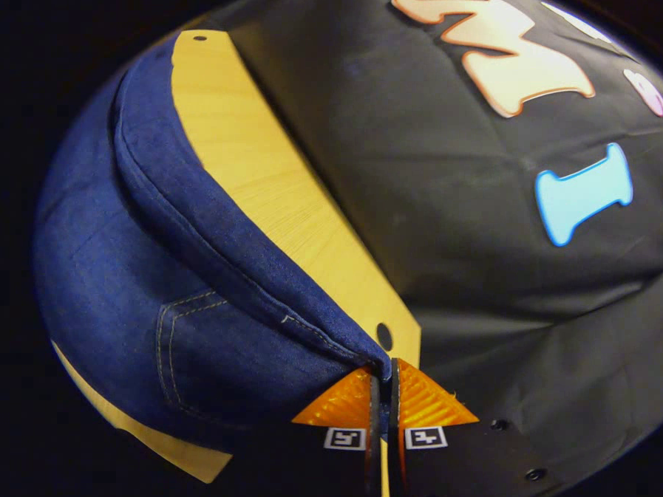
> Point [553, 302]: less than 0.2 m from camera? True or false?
False
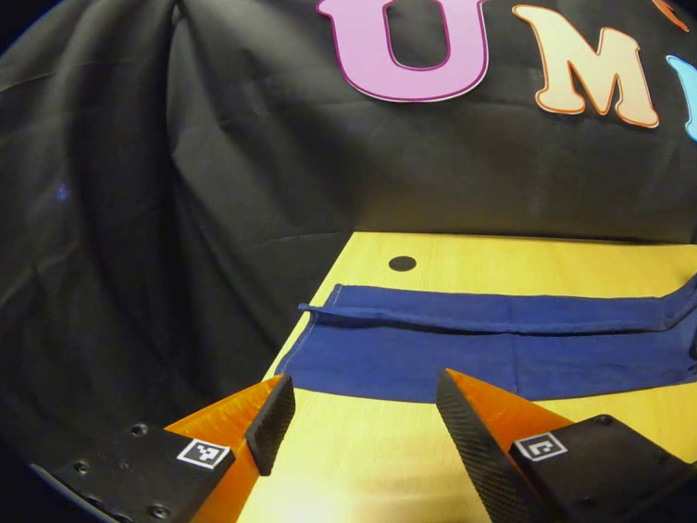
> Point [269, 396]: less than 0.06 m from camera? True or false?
False
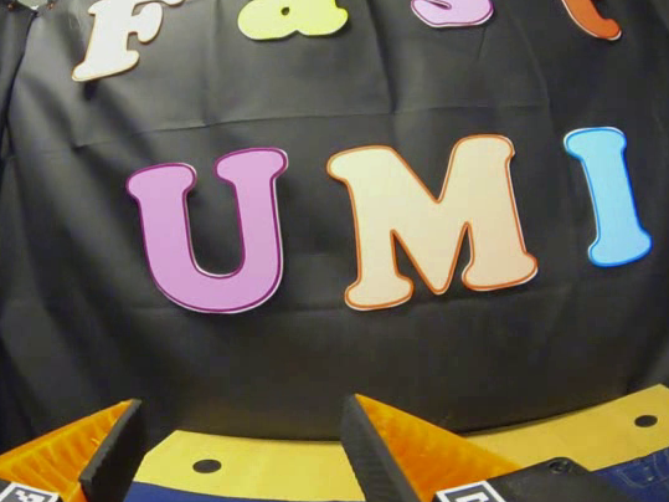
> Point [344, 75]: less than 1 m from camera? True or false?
True
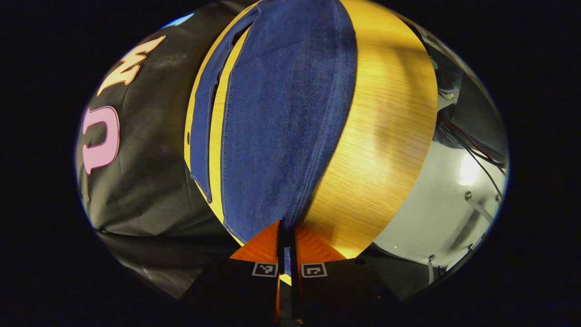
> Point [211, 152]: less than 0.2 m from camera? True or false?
False
